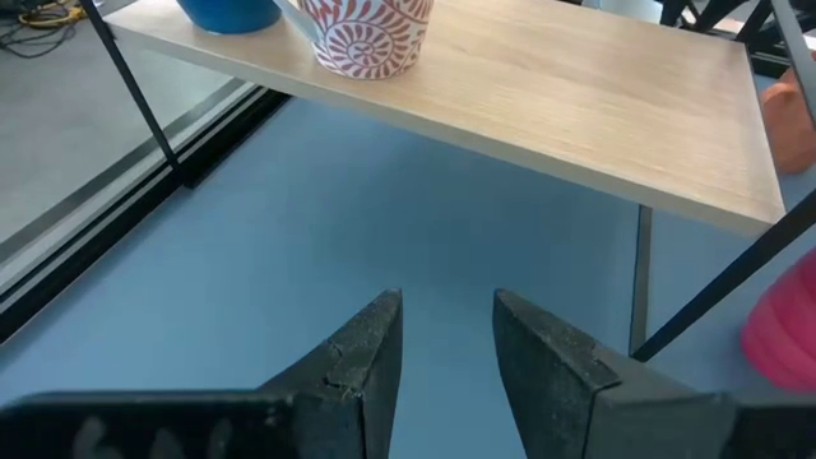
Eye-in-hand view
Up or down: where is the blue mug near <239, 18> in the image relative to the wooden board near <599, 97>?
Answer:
up
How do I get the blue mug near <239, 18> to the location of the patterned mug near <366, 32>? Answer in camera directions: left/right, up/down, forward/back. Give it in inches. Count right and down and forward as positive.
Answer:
[+3.3, +1.1, -1.6]
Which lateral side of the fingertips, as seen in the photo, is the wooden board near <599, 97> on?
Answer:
right
